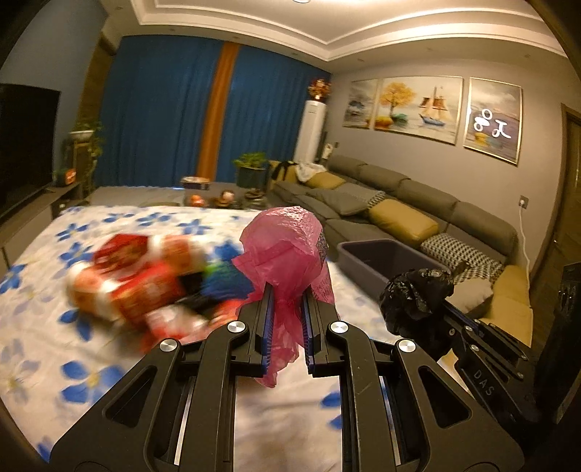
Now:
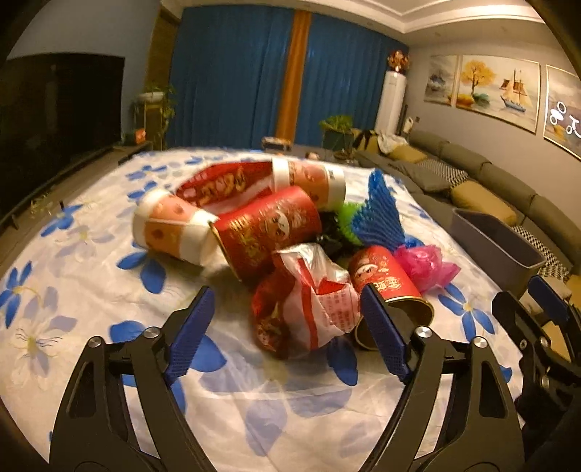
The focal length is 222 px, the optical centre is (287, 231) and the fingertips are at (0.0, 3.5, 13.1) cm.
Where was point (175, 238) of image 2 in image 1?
[92, 302]
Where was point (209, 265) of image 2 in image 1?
[117, 320]
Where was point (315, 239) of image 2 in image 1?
[178, 301]
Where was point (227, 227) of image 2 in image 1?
[118, 297]
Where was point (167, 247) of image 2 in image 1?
[89, 308]
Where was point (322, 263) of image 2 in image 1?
[180, 319]
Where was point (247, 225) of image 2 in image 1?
[130, 295]
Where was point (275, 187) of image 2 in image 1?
[152, 261]
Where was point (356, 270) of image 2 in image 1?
[212, 320]
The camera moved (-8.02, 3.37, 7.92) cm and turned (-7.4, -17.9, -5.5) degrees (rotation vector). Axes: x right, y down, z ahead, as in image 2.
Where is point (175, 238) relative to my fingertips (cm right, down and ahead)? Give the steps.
In image 1: (92, 302)
Lens distortion: too large to triangulate
Estimated depth: about 18.4 cm
Right of the camera: about -10.2 cm
Down from the camera: about 0.7 cm
From the fingertips = (right, down, depth) - fingertips = (-10.2, 0.7, 18.4) - (0.0, 3.5, 13.1) = (-10.2, -2.8, 5.3) cm
Between the fingers? no
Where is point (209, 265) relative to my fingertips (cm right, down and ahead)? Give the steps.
In image 1: (117, 320)
Lens distortion: too large to triangulate
Estimated depth: about 21.9 cm
Right of the camera: about -8.1 cm
Down from the camera: about 3.6 cm
From the fingertips = (right, down, depth) - fingertips = (-8.1, 3.6, 21.9) - (0.0, 3.5, 13.1) = (-8.1, 0.1, 8.8) cm
Between the fingers? no
